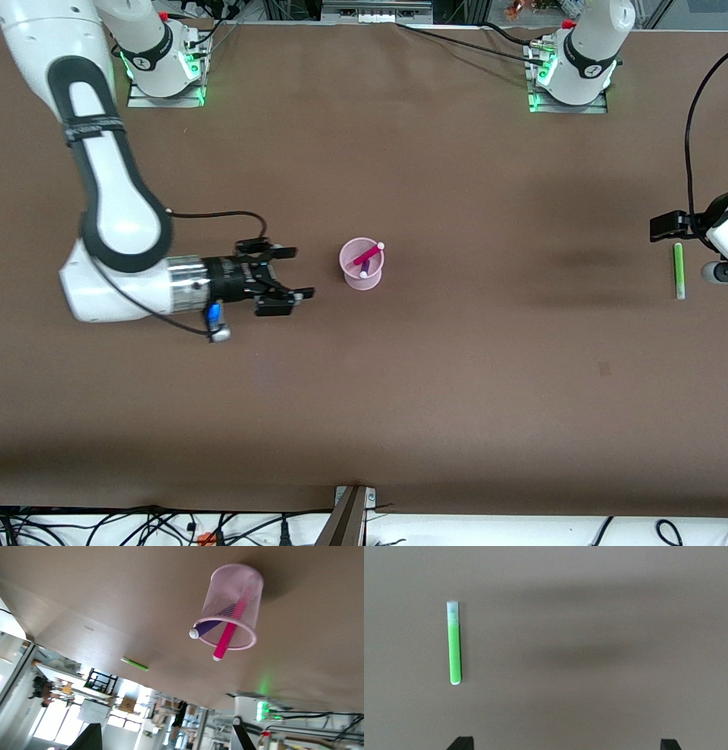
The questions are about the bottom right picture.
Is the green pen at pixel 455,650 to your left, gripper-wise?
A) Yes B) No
A) Yes
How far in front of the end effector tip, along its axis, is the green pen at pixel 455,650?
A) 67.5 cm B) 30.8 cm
B) 30.8 cm
